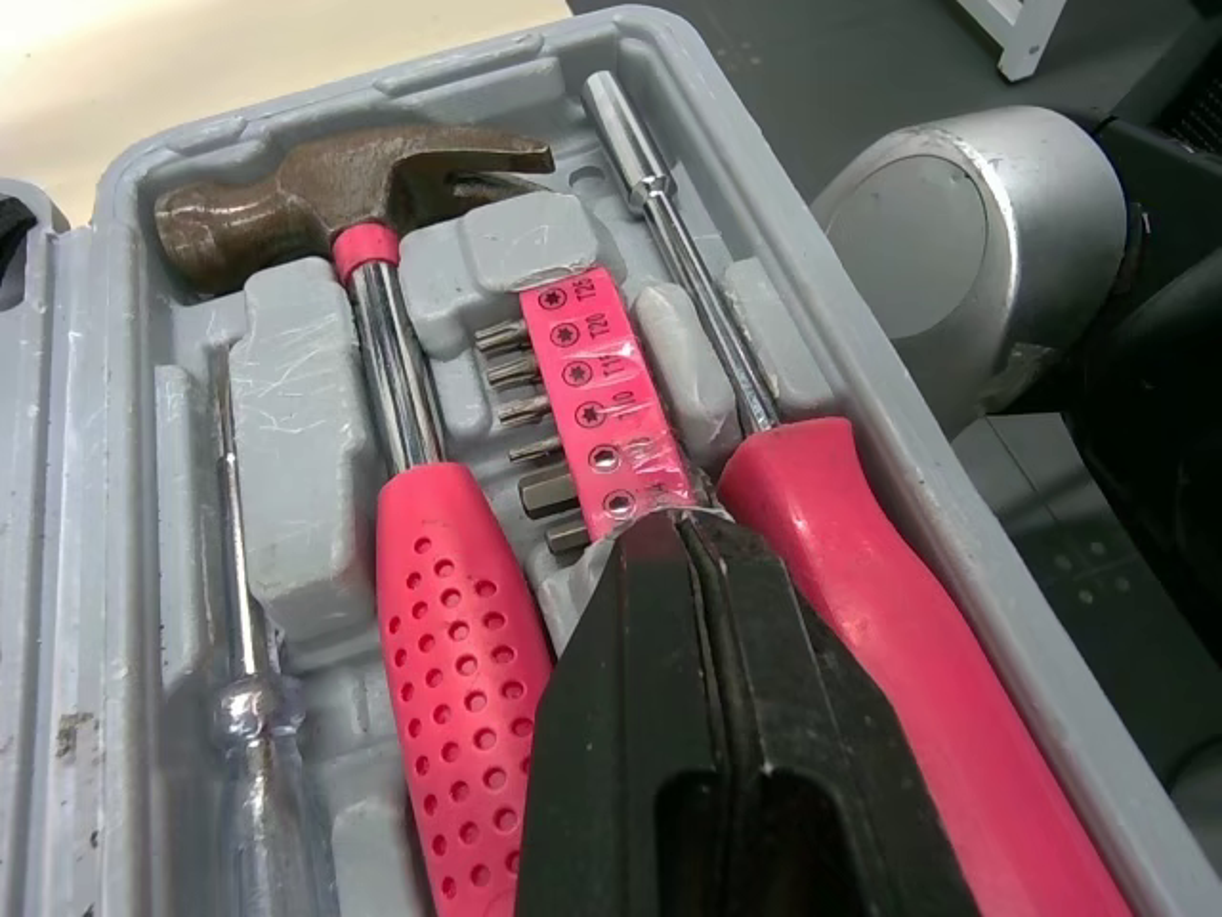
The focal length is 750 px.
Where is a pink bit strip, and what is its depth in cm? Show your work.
Location: (590, 384)
Opposite edges: (555, 418), (654, 383)
Size in the image = √((654 - 555)² + (418 - 383)²) = 105 px
Physical size ≈ 1.6 cm
Distance from the camera = focal length · physical size / size in the image = 750 · 1.6 / 105 = 11.4 cm
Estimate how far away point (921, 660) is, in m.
0.089
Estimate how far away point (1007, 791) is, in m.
0.082
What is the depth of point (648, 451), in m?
0.110
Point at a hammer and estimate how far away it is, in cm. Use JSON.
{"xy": [354, 193], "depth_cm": 13.5}
